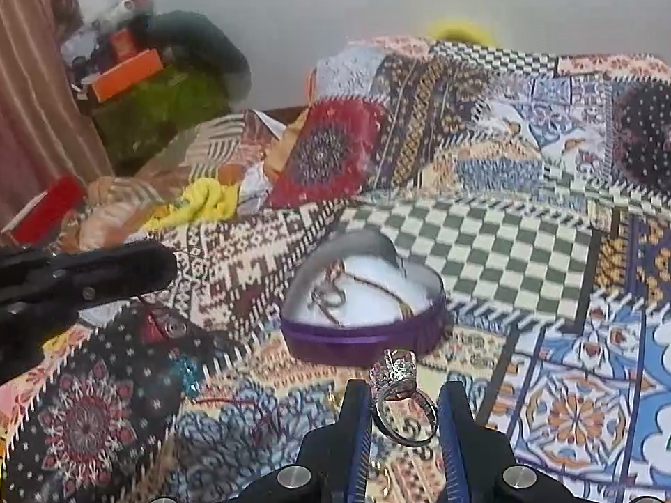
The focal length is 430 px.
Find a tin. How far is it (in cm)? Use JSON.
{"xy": [362, 341], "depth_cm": 24.3}
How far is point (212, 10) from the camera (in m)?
1.394
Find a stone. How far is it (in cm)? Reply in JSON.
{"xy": [392, 370], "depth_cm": 15.7}
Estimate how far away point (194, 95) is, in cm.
146.9
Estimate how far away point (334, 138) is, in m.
0.636
